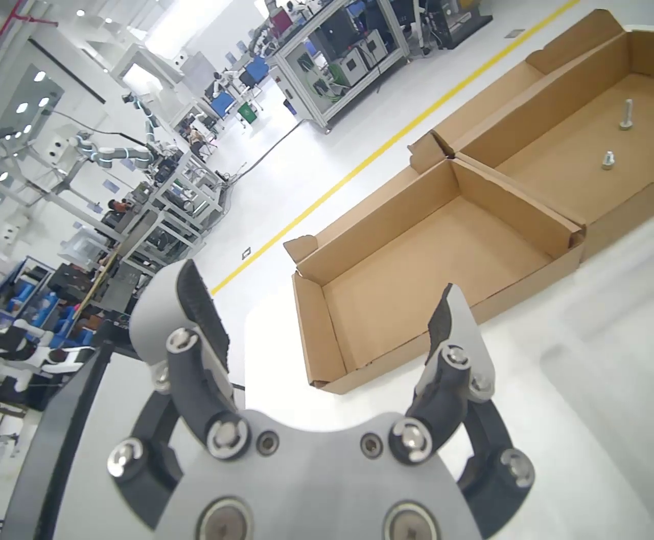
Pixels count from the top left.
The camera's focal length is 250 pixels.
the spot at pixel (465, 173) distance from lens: 0.34 meters
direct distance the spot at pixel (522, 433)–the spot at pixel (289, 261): 1.82 meters
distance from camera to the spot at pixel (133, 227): 3.51 meters
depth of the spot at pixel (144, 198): 3.50 meters
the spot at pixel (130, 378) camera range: 0.52 meters
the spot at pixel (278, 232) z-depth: 2.30 meters
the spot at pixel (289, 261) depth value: 1.96 meters
